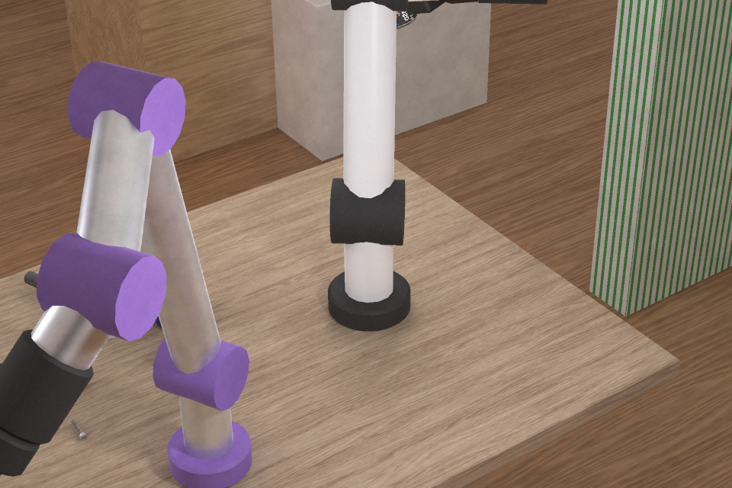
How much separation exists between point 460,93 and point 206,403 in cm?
229.6

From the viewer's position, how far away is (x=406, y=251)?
2061mm

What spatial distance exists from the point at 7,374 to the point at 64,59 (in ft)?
9.956

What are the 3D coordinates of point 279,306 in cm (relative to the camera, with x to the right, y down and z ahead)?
(-12.4, 9.0, 194.8)

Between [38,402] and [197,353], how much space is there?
36.6cm

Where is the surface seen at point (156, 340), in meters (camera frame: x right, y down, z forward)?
(-0.291, 0.134, 1.886)

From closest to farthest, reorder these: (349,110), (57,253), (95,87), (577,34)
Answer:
(57,253) → (95,87) → (349,110) → (577,34)

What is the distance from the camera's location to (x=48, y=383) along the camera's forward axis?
1179 millimetres

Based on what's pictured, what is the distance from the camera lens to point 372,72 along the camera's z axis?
176.0 centimetres

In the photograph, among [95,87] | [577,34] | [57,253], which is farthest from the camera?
[577,34]

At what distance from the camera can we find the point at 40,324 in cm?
119.3

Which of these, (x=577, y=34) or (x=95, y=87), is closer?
(x=95, y=87)

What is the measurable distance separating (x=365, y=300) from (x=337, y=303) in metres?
0.040

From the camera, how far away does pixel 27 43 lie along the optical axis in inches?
164.42

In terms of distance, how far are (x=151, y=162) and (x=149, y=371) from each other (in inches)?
23.81

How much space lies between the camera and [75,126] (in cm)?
131.7

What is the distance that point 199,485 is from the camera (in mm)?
1631

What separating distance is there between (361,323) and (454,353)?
13.7 cm

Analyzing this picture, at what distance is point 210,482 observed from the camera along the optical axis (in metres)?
1.628

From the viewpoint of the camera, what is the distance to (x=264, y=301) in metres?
1.959

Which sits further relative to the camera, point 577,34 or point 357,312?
point 577,34

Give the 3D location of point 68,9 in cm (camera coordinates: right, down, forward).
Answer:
(-81.2, -64.0, 370.5)

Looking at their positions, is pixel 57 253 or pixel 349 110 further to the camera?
pixel 349 110
